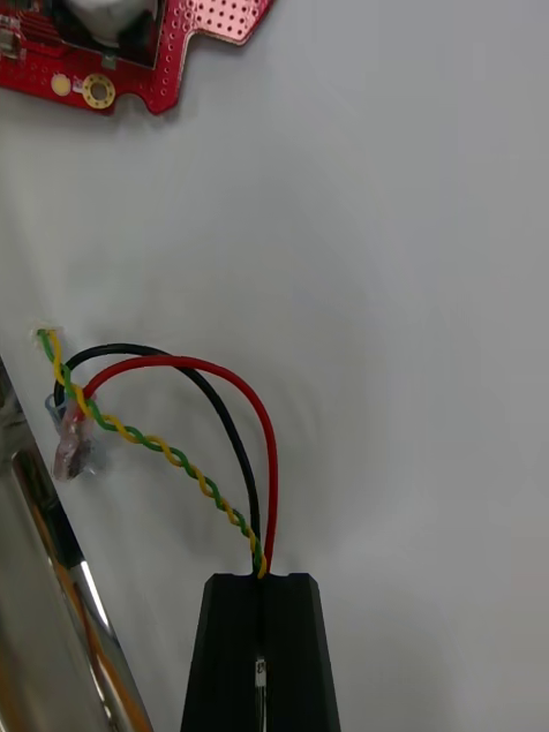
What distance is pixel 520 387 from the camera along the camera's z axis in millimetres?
105

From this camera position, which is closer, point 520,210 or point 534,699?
point 520,210

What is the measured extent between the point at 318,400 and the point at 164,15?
0.270ft

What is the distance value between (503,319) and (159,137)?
0.273ft

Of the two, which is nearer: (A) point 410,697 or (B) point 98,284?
(B) point 98,284

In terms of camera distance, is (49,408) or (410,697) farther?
(410,697)

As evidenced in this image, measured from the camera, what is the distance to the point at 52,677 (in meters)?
0.105

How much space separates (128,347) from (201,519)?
46mm

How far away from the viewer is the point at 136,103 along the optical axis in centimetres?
9.1

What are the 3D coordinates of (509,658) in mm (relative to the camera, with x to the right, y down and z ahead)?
(63, 79, 122)

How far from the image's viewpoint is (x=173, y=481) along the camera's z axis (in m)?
0.109

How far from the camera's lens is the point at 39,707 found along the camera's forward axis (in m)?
0.103

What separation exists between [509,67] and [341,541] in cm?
10.9

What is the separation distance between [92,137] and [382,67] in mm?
60

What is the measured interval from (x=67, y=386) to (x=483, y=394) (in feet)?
0.308

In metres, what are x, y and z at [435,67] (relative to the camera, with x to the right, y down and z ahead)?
(0.032, -0.059, 0.090)

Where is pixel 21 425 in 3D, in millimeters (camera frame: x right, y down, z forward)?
(-59, 14, 105)

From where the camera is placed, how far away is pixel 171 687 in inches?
4.86

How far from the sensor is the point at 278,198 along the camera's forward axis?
0.095m

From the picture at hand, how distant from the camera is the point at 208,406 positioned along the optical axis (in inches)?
4.14

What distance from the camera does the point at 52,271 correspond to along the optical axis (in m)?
0.098
